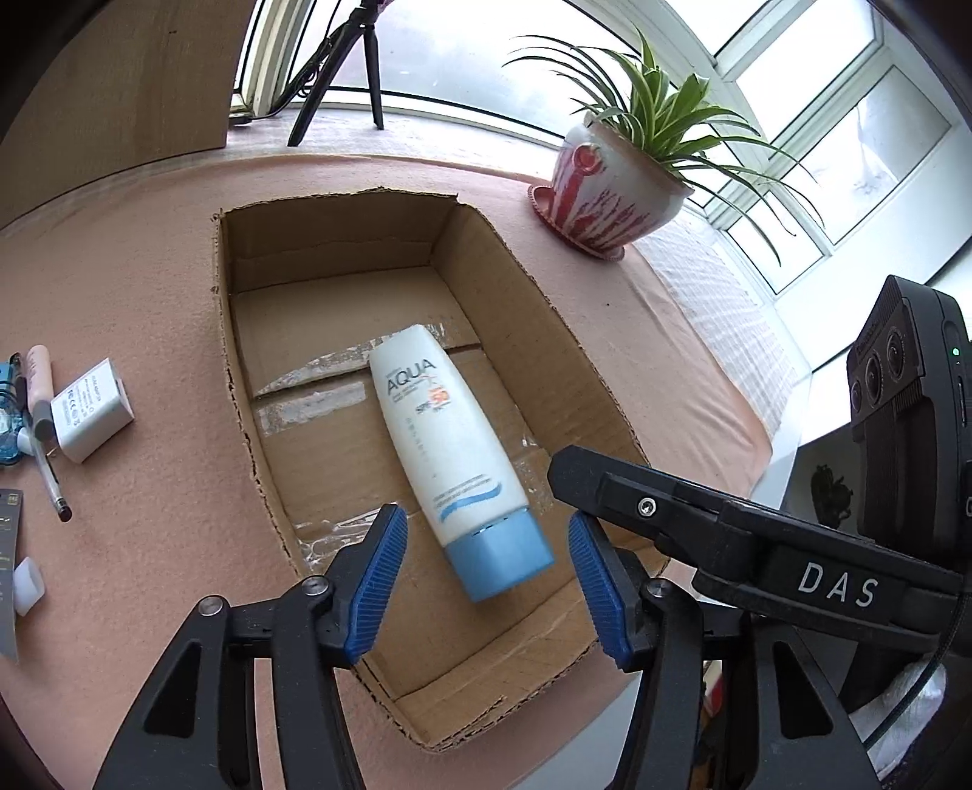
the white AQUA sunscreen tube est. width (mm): 45
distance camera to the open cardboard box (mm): 228
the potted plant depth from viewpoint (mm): 323
